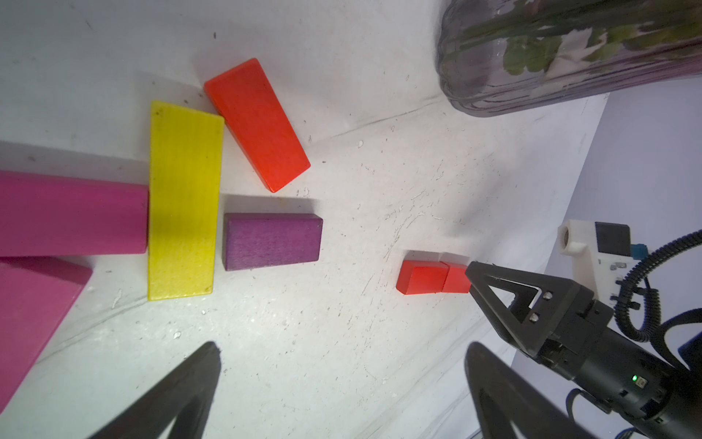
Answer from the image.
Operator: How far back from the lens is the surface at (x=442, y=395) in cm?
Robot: 37.6 cm.
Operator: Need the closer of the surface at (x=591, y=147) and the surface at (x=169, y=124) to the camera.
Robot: The surface at (x=169, y=124).
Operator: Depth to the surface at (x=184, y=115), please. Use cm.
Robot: 11.1 cm.
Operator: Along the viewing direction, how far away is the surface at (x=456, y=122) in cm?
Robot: 23.6 cm.
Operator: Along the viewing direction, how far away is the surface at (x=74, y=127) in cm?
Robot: 10.3 cm.
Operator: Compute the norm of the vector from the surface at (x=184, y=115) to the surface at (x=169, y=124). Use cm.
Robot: 0.8 cm.
